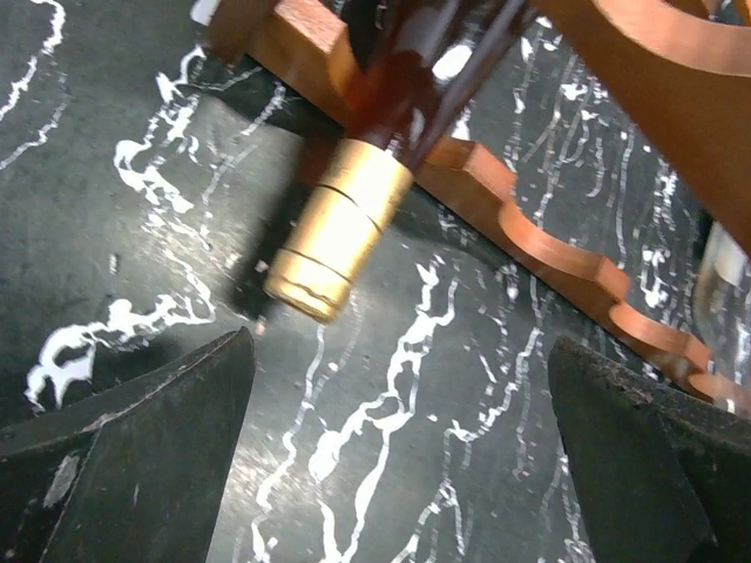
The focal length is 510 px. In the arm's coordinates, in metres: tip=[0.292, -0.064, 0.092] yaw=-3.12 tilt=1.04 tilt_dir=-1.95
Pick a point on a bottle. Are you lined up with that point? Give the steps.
Bottle: at (446, 38)
Where the gripper would land if lowered straight down: (298, 333)
Offset right in the picture ≈ 0.031 m
Offset up in the picture ≈ 0.109 m
Picture right, in the arm's axes = (cos(yaw), sin(yaw)) = (cos(-3.12), sin(-3.12)) = (-1.000, -0.022)
Picture up, in the arm's axes = (-sin(yaw), cos(yaw)) = (0.022, -1.000)
Move = offset right · picture right + offset up · picture up = 0.031 · (-1.000, -0.022) + 0.109 · (0.022, -1.000) = (-0.029, -0.110) m
Goal = tip + move = (0.292, -0.064) + (-0.029, -0.110) = (0.263, -0.174) m
Distance to move = √((-0.029)² + (-0.110)²) = 0.114 m
Lined up (within 0.02 m)? 0.114 ≥ 0.02, so no
